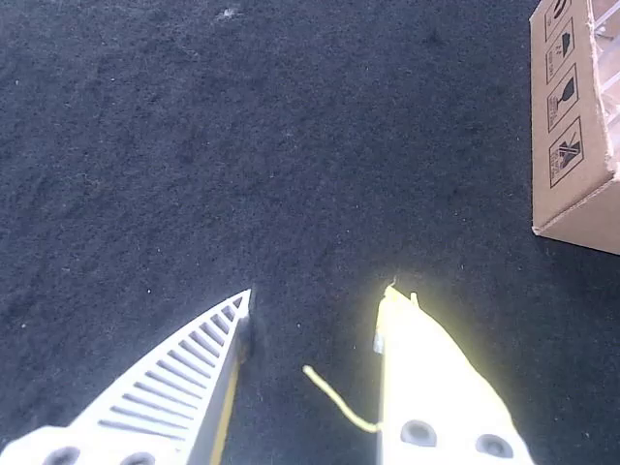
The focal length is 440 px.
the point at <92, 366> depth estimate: 16.0 centimetres
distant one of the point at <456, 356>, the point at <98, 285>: the point at <98, 285>
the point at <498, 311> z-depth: 18.4 centimetres
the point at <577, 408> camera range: 17.0 centimetres
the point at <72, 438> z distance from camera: 7.2 centimetres
